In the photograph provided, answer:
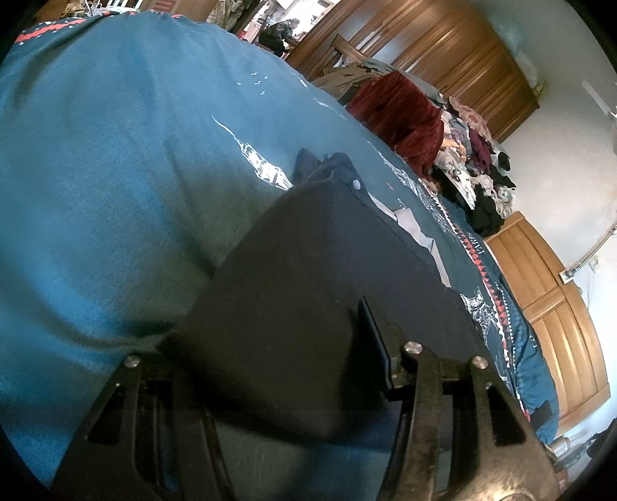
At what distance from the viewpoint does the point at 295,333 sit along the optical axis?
9.5 centimetres

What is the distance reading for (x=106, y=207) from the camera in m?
0.074

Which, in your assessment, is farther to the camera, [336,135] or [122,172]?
[336,135]

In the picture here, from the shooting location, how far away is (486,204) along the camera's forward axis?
123.2 centimetres

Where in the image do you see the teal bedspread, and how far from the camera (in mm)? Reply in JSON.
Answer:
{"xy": [116, 174], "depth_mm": 84}

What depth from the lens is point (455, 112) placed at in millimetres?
1354

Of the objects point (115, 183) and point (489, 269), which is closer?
point (115, 183)

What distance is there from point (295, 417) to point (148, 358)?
5.8 cm

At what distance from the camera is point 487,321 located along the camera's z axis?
1.397ft

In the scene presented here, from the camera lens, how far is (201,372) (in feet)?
0.215

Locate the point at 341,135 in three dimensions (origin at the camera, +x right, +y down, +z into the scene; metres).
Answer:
(0.079, -0.229, 0.456)

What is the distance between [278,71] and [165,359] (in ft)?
2.038

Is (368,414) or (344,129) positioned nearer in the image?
(368,414)

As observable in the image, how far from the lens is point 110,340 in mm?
61

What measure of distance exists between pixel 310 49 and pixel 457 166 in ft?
4.740

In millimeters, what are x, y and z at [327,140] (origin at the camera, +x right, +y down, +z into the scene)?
(40, -172, 363)

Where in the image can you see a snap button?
(356, 184)

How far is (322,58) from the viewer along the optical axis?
4.638 ft
